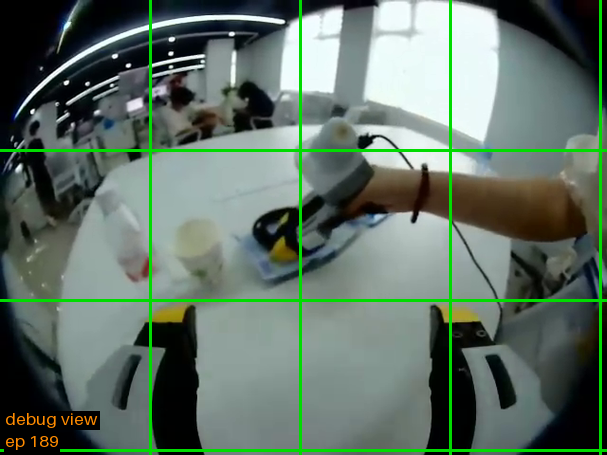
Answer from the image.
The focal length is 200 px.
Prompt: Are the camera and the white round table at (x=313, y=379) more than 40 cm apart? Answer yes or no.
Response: No

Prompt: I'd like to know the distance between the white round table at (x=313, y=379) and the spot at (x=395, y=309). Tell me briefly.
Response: Around 14.7 cm, point to point.

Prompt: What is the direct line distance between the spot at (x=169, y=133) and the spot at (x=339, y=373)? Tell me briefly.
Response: Roughly 232.6 cm in a straight line.

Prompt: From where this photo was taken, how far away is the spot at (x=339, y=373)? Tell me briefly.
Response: About 17.5 cm from the camera.

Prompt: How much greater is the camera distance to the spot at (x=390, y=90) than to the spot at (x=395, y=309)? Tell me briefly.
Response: Looks like 177.7 cm.

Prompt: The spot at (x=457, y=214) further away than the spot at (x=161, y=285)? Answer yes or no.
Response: No

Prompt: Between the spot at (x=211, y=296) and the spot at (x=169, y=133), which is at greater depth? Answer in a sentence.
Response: The spot at (x=169, y=133) is further.

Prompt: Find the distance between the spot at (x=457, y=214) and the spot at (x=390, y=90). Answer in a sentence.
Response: I'd say 260.8 cm.

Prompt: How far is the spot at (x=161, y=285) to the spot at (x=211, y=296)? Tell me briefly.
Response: Around 8.9 cm.

